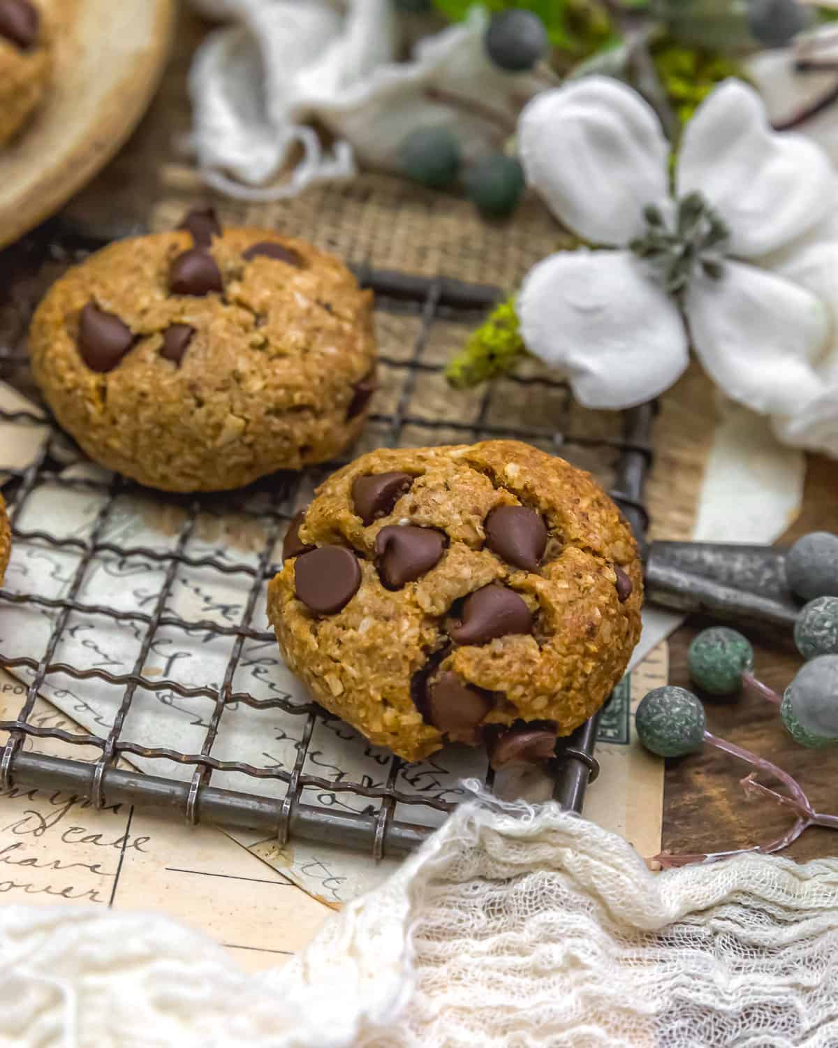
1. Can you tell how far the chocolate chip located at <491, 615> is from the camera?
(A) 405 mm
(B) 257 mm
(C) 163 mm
(B)
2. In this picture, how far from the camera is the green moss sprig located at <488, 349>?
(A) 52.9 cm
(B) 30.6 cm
(B)
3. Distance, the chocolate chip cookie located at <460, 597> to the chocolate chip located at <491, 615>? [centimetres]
0.6 cm
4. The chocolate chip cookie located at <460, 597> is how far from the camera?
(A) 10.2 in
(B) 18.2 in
(A)
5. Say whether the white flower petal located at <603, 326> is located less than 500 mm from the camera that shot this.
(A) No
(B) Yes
(B)
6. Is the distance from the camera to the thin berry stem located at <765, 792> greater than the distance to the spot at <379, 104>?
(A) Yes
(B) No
(B)
